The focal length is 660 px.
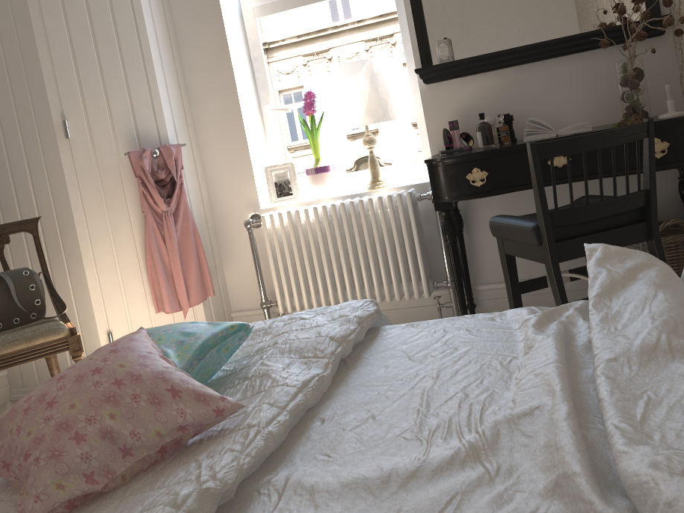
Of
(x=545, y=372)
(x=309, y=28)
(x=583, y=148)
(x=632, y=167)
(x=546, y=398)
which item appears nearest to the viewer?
(x=546, y=398)

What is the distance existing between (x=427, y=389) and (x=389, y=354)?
247mm

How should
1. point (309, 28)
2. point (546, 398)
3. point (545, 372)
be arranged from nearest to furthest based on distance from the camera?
point (546, 398) < point (545, 372) < point (309, 28)

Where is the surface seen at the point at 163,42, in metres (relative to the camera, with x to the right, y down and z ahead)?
(-0.92, -1.10, 3.30)

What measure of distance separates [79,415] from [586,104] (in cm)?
259

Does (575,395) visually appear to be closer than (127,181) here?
Yes

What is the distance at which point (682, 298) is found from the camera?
48.3 inches

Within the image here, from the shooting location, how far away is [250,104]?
3545 millimetres

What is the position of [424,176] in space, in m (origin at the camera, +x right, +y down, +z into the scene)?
(0.44, -0.42, 3.50)

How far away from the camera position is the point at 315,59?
351 cm

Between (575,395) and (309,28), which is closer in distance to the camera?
(575,395)

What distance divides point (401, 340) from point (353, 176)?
2078 mm

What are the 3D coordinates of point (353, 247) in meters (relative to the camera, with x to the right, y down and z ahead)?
(0.05, -0.05, 3.26)

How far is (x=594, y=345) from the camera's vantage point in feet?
3.97

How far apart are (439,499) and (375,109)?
250 centimetres

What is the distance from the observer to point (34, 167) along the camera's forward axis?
3.09 metres

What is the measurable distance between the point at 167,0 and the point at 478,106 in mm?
1734

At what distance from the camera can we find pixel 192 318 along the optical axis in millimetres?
3389

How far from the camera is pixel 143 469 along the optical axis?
1.10 metres

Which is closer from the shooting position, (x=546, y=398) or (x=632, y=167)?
(x=546, y=398)

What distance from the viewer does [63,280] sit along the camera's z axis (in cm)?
317

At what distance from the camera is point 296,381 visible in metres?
1.29

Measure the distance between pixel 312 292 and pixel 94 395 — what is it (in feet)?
7.41
